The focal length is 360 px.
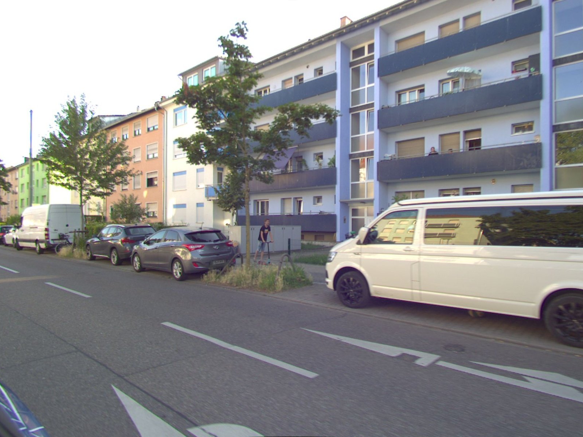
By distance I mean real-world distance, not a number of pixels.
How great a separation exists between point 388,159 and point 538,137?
22.4 ft

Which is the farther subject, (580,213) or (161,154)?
(161,154)

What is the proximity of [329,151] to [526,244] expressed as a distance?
18.6m

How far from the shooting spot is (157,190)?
35.3 m

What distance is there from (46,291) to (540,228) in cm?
934

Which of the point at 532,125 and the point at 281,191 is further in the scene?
the point at 281,191

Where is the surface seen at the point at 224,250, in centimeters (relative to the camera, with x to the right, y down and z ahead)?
(-196, 91, 1060)

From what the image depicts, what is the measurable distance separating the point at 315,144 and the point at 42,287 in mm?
17907

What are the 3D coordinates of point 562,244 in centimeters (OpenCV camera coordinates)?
(355, 32, 473)

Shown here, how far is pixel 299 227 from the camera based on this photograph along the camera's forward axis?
19.0 metres

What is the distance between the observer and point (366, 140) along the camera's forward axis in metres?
21.4

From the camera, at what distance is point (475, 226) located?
5505 mm

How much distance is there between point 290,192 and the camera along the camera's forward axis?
994 inches

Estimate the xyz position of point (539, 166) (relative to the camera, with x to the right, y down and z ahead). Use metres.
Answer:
(10.08, -2.08, 14.69)

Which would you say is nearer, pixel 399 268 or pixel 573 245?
pixel 573 245

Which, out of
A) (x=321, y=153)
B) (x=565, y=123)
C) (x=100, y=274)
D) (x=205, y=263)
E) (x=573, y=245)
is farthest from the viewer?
(x=321, y=153)

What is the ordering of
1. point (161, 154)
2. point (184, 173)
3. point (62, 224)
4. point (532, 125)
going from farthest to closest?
point (161, 154), point (184, 173), point (62, 224), point (532, 125)

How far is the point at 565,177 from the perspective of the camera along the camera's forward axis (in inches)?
593

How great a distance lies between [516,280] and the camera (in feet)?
16.5

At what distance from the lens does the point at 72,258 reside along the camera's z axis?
668 inches

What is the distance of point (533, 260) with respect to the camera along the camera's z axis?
16.1ft

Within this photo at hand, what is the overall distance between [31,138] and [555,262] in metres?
29.1

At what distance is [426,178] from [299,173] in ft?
26.1
